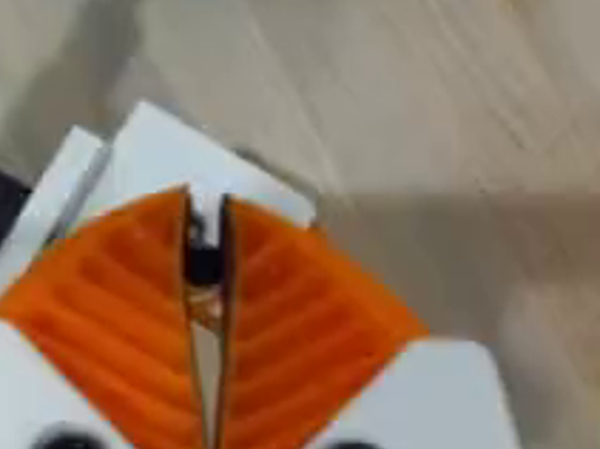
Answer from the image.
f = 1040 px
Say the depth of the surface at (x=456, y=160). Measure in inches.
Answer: 16.8 in
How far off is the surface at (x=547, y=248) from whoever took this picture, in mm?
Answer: 427 mm
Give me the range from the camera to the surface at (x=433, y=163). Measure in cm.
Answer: 42.8 cm
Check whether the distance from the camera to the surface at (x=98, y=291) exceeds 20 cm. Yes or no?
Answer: no
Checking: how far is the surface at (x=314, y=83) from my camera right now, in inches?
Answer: 16.9 in
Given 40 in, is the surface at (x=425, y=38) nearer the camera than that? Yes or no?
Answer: yes
